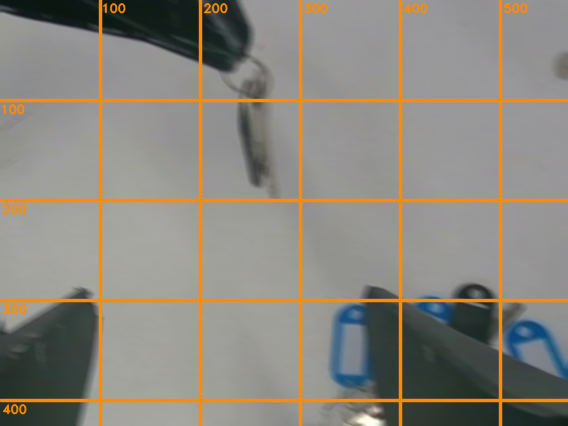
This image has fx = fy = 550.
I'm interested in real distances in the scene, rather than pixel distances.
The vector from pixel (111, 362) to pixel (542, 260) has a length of 10.5 in.
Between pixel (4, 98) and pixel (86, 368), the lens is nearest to pixel (86, 368).
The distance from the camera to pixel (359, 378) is 11.9 in.
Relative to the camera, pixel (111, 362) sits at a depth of 13.4 in.
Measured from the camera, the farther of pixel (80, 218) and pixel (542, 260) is pixel (80, 218).
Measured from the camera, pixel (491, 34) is 15.3 in away.
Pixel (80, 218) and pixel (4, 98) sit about 6.7 in from each other.
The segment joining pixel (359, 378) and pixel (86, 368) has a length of 7.9 in.
